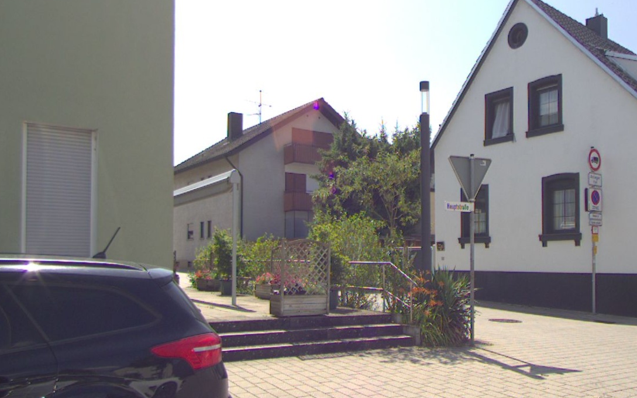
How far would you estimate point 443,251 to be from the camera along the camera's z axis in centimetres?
1987

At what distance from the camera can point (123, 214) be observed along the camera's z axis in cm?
726

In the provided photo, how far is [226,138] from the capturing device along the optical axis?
40267 millimetres

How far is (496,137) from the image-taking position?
1815cm

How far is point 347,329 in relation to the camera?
913cm

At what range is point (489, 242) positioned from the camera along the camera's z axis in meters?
18.2

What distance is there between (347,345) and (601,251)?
9.58 meters

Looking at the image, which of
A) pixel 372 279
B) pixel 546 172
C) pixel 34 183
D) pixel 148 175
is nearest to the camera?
pixel 34 183

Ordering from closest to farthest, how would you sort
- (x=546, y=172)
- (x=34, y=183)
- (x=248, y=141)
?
(x=34, y=183) → (x=546, y=172) → (x=248, y=141)

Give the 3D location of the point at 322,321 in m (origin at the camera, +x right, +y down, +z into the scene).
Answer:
(0.06, 1.92, 9.25)

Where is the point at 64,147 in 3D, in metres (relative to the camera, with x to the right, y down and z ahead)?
(-3.05, -0.58, 7.17)

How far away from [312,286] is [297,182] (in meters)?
27.4

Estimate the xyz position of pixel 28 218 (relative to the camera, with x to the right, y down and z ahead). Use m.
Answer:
(-3.39, 0.24, 6.96)

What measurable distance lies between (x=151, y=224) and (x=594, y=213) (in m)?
12.3

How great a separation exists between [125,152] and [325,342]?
3.85m

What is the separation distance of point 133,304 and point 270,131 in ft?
108

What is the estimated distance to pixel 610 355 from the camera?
27.5 ft

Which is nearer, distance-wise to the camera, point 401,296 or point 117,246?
point 117,246

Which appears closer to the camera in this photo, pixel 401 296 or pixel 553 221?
pixel 401 296

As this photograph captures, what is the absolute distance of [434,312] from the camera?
9.69 m

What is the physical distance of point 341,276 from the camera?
36.9ft

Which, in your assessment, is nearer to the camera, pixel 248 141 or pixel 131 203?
pixel 131 203

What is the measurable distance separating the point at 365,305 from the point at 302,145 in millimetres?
24991
